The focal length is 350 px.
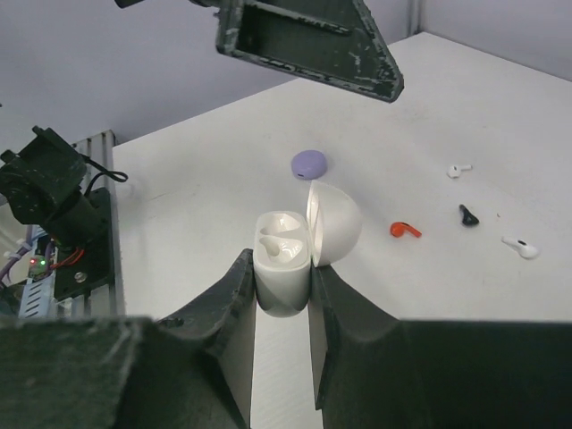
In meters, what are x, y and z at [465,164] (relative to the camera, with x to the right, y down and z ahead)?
(0.227, -0.067, 0.442)

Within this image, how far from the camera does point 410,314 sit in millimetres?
317

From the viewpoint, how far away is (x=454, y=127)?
501 millimetres

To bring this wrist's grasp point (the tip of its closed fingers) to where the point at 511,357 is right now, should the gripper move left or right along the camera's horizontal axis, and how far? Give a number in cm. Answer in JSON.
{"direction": "right", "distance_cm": 2.2}

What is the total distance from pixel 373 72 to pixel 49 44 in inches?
25.70

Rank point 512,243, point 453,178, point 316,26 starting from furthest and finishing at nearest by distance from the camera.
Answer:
point 453,178
point 512,243
point 316,26

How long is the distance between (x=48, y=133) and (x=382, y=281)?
40.3cm

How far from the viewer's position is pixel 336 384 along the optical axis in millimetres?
68

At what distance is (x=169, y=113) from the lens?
73.3 centimetres

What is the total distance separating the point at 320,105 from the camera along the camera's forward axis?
61.4 cm

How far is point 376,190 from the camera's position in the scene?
43.8 centimetres

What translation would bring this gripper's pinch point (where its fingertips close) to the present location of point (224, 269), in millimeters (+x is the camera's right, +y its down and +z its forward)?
(-69, 42, 244)

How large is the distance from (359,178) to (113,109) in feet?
1.71

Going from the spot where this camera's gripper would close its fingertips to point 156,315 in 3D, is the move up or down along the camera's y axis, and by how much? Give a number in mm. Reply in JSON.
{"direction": "down", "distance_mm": 87}

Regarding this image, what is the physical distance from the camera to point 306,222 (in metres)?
0.14

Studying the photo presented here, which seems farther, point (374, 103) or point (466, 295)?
point (374, 103)

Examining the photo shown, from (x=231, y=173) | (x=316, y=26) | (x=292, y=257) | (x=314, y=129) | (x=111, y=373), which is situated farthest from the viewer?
(x=314, y=129)

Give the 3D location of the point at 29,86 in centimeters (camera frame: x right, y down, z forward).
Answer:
(-45.5, -23.1, 60.8)

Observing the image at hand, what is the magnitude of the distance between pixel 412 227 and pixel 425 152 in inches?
5.87

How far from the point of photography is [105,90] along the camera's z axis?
0.66 m

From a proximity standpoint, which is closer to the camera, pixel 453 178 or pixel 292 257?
pixel 292 257

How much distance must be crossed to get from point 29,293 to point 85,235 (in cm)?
9.5

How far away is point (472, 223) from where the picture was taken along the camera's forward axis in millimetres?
368

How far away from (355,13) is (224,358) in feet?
0.50

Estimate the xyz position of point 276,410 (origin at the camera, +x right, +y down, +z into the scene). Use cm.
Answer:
(-0.9, 15.7, 28.0)

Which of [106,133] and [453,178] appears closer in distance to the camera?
[453,178]

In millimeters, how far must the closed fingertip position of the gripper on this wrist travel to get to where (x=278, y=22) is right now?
107
